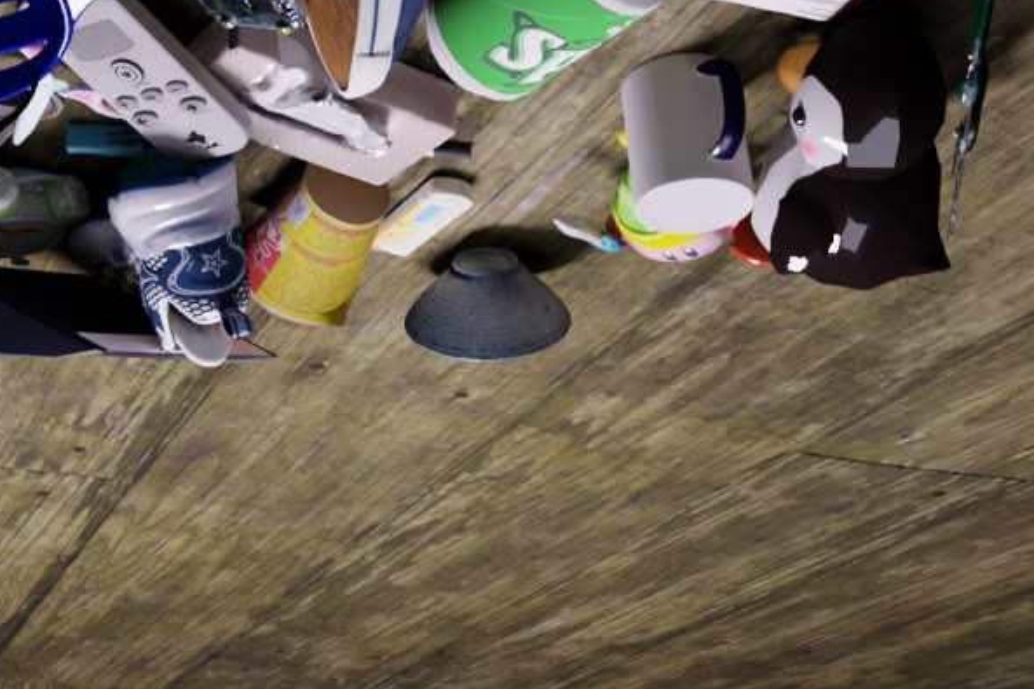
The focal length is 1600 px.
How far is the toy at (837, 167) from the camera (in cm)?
104.8
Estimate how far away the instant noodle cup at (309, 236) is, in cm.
119.5
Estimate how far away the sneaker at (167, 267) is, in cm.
115.5
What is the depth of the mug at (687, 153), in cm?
106.7
